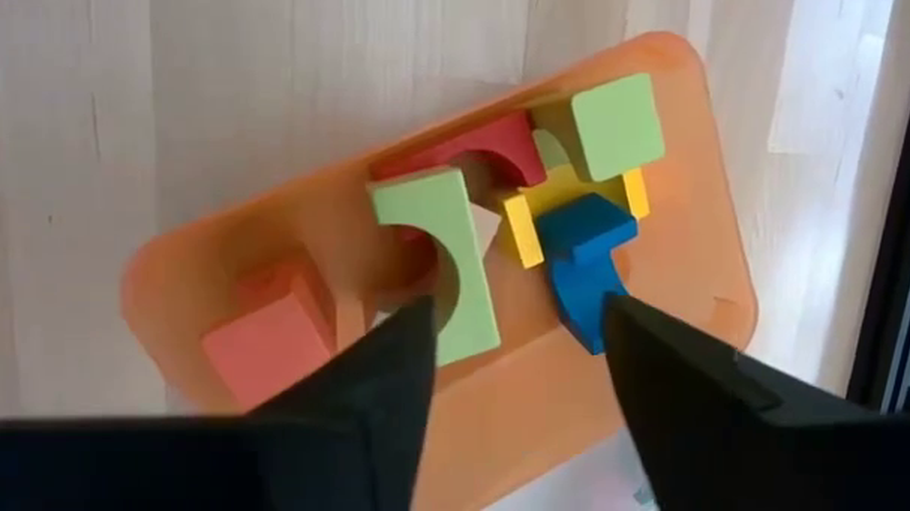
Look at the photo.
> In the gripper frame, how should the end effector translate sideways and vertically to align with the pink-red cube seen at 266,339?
It's 7.1 cm to the left and 2.1 cm down in the gripper's frame.
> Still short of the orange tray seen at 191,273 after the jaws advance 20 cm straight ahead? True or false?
false
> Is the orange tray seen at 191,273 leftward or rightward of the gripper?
Left, no doubt.
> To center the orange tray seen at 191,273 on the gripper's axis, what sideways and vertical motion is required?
The sideways and vertical offset from the gripper's axis to the orange tray seen at 191,273 is 12.3 cm to the left and 2.3 cm down.
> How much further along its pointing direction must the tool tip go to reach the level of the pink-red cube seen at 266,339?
2.6 cm from the fingertips.
